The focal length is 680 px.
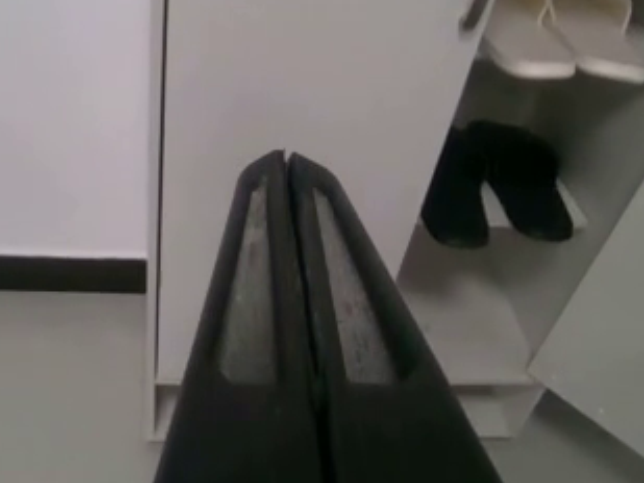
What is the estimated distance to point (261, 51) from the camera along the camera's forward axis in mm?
572

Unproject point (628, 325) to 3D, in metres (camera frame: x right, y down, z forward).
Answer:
(0.365, 0.100, 0.890)

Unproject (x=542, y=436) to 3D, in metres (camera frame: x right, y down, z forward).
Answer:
(0.344, 0.308, 1.161)

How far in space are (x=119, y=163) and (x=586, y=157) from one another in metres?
0.643

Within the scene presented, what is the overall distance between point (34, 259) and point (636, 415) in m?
0.901

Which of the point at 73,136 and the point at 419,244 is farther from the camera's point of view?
the point at 419,244

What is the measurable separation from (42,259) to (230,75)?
65.4 centimetres

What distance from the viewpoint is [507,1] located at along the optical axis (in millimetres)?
749

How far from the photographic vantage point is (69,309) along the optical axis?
1.119 metres

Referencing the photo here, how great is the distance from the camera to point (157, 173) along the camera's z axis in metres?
0.637

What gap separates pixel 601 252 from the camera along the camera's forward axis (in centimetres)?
86.5

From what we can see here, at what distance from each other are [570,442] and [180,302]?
2.366 ft

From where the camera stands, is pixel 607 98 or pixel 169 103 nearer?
pixel 169 103

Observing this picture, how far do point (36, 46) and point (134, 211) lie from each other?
1.011ft

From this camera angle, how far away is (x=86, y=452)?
3.177 feet

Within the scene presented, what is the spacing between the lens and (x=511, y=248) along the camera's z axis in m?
1.108

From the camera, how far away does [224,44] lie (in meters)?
0.561

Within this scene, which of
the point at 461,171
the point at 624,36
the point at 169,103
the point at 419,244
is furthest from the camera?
the point at 419,244

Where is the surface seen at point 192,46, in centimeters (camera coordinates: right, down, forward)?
(-10.9, -16.3, 55.6)

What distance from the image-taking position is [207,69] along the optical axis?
0.573m

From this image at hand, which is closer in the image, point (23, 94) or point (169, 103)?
point (169, 103)

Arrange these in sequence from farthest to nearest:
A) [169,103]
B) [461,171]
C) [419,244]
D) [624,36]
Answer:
[419,244] → [461,171] → [624,36] → [169,103]

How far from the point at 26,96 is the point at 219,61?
1.499 feet
